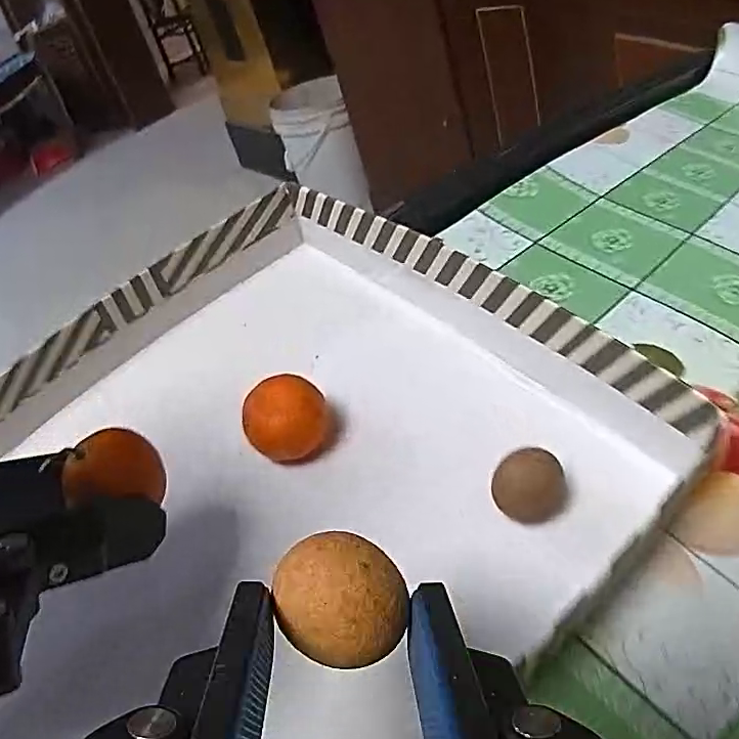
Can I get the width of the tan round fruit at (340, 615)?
2.8 cm
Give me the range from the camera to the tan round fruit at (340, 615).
11.1 cm
